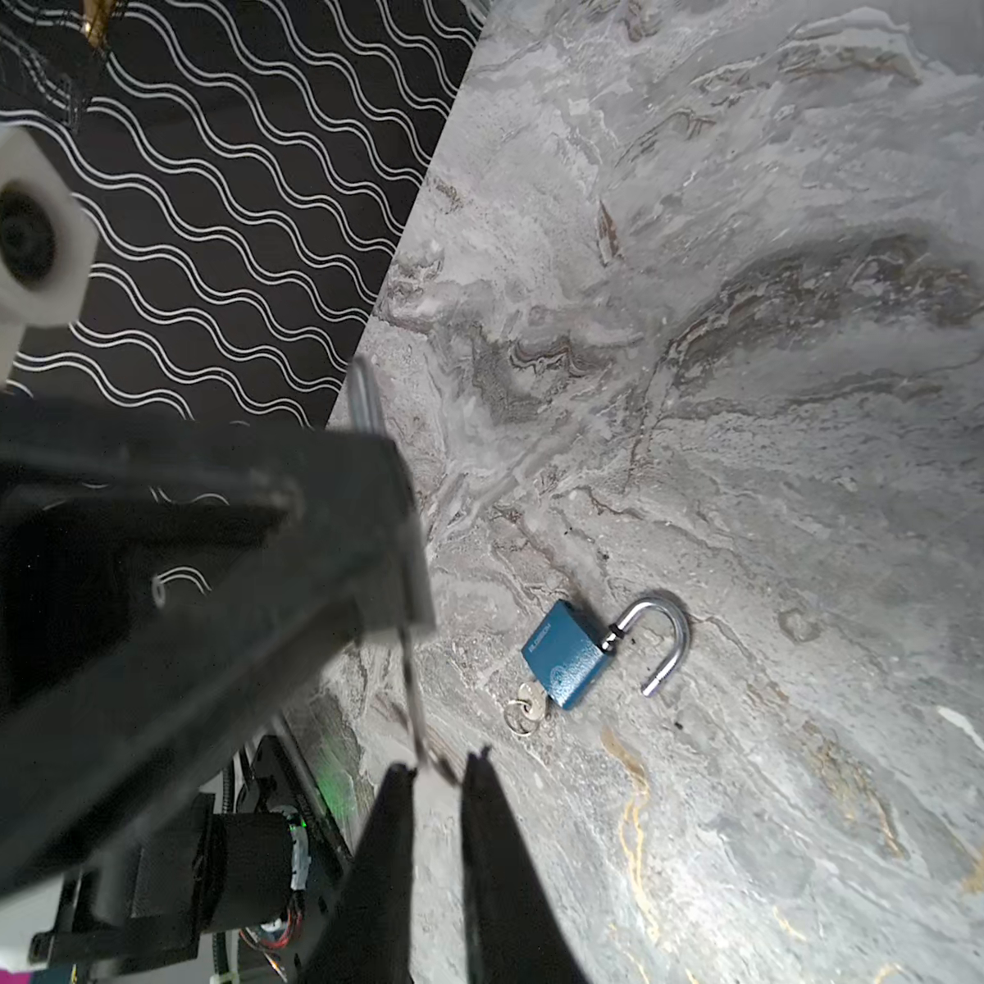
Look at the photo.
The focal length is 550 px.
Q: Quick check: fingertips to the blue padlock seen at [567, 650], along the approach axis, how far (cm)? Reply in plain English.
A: 14.1 centimetres more.
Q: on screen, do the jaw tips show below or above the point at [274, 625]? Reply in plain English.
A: The jaw tips appear below the point at [274, 625] in the frame.
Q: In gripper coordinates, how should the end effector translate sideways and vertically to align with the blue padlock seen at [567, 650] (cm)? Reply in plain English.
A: You'd move 6.5 centimetres right and 10.3 centimetres down.
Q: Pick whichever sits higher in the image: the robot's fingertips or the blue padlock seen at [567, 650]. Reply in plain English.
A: In the image, the blue padlock seen at [567, 650] appears higher than the robot's fingertips.
